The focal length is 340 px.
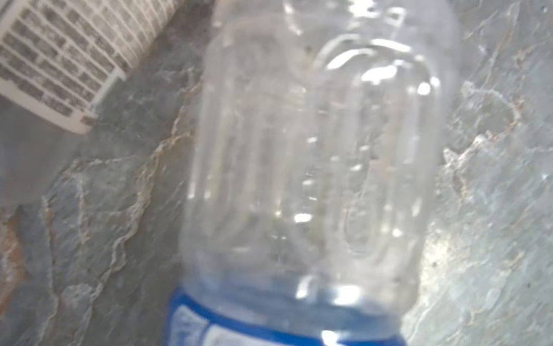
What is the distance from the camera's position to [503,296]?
13.1 cm

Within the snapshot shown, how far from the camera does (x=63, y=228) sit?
115 millimetres

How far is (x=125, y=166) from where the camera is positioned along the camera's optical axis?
0.119m

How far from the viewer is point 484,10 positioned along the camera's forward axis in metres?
0.136

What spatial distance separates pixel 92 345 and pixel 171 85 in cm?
9.0

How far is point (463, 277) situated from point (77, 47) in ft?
0.472

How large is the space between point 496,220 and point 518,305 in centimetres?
3.4

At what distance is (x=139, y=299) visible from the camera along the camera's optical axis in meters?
0.116

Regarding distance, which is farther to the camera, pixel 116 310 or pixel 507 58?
pixel 507 58

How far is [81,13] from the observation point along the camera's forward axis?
7.5cm

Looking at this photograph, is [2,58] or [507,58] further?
[507,58]

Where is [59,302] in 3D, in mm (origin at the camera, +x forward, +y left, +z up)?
(113, 75, -42)

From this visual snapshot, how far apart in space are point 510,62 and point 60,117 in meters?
0.155

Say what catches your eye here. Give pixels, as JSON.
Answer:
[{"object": "blue-labelled bottle", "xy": [301, 229]}]

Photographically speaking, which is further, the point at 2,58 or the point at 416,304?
the point at 416,304

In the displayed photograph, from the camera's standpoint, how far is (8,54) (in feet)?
0.229

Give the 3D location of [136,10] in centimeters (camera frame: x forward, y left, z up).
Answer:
(8.4, 3.3, 3.5)

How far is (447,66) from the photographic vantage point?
13.4cm
